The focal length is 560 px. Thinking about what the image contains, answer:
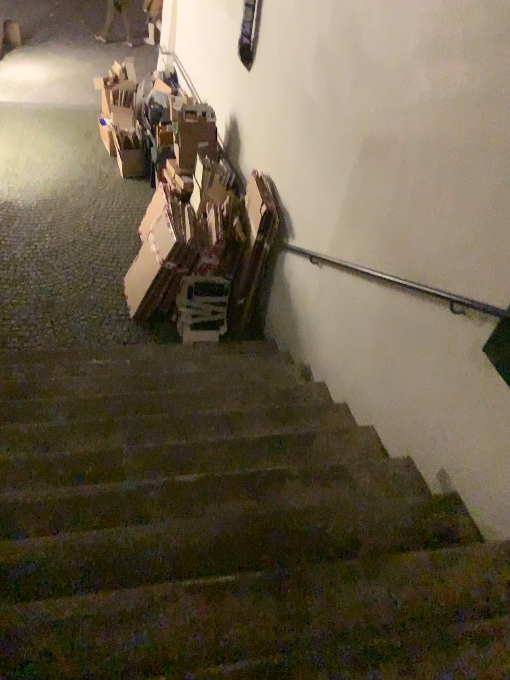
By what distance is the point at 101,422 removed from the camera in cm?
313

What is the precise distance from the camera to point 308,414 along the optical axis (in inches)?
135

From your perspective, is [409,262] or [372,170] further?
[372,170]

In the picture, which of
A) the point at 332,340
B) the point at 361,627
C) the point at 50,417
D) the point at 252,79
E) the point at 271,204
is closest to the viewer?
the point at 361,627

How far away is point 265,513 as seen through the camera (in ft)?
7.59

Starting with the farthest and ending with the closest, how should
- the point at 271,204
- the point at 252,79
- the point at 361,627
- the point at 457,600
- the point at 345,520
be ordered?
1. the point at 252,79
2. the point at 271,204
3. the point at 345,520
4. the point at 457,600
5. the point at 361,627

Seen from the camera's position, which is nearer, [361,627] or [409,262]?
[361,627]

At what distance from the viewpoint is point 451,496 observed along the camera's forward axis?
239 cm

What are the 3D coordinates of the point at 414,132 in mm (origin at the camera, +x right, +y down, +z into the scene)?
(726, -905, 2555)

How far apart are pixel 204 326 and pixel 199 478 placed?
2.24m

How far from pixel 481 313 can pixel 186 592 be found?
4.87 feet

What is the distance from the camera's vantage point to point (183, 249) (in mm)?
4688

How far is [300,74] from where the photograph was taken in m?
3.73

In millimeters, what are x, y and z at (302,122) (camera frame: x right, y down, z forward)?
(324, -1397, 3746)

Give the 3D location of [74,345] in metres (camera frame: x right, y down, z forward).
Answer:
(-1.41, 0.10, 4.42)

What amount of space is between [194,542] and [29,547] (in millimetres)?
580

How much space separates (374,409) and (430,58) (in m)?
1.71

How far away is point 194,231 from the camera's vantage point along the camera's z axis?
15.5 feet

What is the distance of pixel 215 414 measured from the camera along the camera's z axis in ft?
10.9

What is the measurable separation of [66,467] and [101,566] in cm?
77

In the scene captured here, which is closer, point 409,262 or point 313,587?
point 313,587

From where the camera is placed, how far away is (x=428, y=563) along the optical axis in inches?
80.2

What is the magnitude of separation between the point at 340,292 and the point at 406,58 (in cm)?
133
